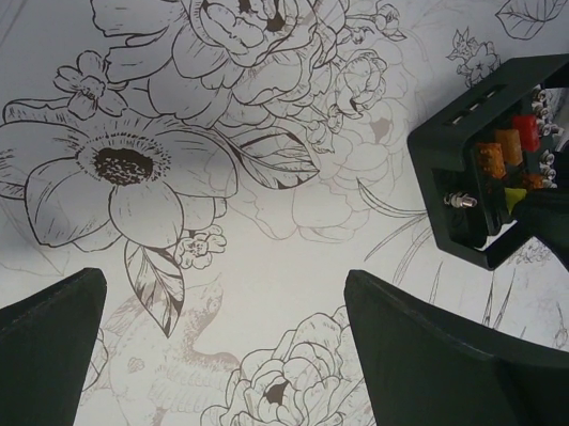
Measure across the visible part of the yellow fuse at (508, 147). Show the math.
Actual size ≈ 1.8 cm
Endpoints: (507, 129), (510, 163)
Size in the image = sqrt((510 - 507)^2 + (163 - 129)^2) = 34 px
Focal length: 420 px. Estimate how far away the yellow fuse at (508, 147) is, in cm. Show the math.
Distance = focal length * actual size / size in the image = 420 * 1.8 / 34 = 22.2 cm
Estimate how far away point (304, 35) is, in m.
0.180
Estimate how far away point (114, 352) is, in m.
0.189
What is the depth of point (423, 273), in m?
0.257
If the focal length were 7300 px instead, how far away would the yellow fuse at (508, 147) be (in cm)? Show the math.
Distance = focal length * actual size / size in the image = 7300 * 1.8 / 34 = 386.5 cm
